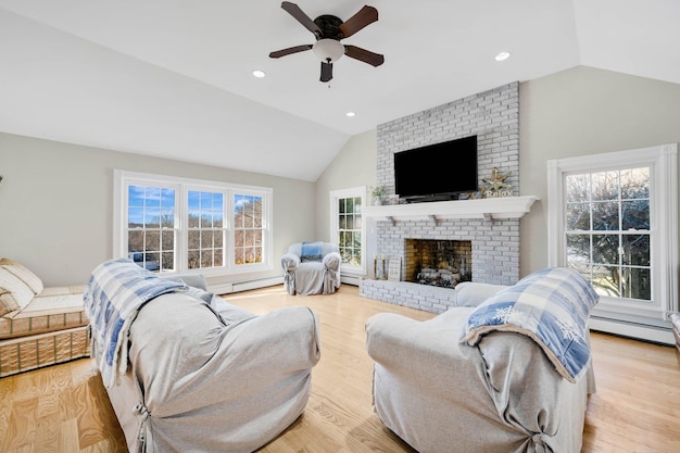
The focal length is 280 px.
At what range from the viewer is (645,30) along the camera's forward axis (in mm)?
2207

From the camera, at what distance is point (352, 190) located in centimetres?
583

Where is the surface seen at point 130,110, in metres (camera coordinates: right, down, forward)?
(-2.67, -1.49, 3.59)

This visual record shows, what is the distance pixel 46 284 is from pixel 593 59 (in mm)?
6932

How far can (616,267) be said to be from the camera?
316 centimetres

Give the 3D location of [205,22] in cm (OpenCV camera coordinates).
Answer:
(-118, -180, 246)

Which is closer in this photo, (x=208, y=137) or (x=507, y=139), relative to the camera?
(x=507, y=139)

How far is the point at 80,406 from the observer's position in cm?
196

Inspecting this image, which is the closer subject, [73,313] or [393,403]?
[393,403]

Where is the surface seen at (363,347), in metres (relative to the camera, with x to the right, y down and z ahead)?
(0.24, 1.24, 2.86)

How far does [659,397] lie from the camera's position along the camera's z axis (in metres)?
1.99

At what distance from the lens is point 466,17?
8.00 feet

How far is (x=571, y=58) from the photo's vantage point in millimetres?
3093

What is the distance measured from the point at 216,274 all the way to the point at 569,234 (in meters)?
5.33

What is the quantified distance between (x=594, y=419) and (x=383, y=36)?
3422mm

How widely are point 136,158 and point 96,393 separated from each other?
337cm

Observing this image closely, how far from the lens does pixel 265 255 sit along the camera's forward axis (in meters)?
5.86

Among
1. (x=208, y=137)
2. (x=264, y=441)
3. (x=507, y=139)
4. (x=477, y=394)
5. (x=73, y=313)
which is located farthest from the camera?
(x=208, y=137)

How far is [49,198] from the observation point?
3564mm

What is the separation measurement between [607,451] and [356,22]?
316cm

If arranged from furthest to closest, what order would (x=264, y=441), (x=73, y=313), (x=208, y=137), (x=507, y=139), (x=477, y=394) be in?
1. (x=208, y=137)
2. (x=507, y=139)
3. (x=73, y=313)
4. (x=264, y=441)
5. (x=477, y=394)

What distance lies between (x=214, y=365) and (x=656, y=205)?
14.1 ft

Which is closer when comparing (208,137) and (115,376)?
(115,376)
